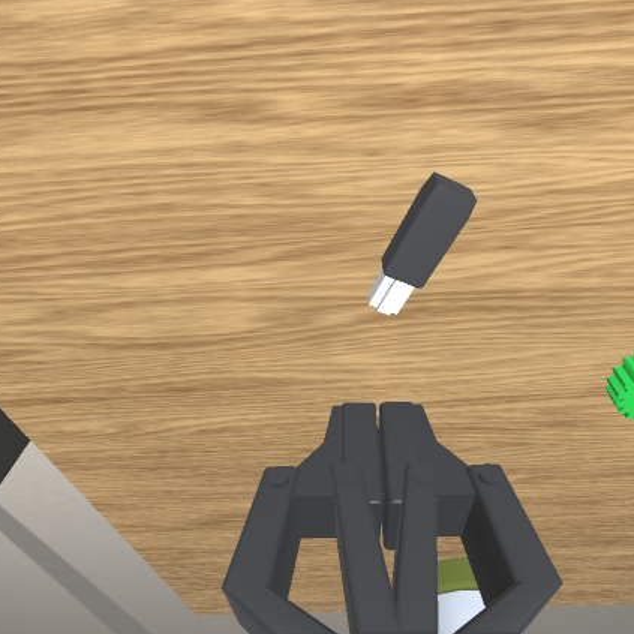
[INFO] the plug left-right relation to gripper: Right
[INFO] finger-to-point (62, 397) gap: 6.6 in
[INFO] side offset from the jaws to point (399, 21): 0.2 in right
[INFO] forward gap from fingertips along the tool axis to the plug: 1.9 in
